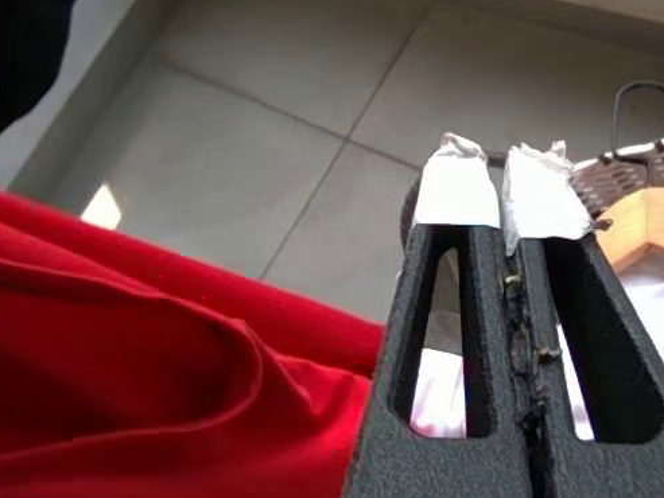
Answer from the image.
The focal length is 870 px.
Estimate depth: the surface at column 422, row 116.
Looks like 1.17 m.
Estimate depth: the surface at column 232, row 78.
Looks like 1.45 m.
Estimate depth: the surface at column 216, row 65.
Looks like 1.49 m.
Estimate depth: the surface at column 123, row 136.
Looks like 1.56 m.
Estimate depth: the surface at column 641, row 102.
Looks like 0.98 m.
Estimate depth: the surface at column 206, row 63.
Looks like 1.51 m.
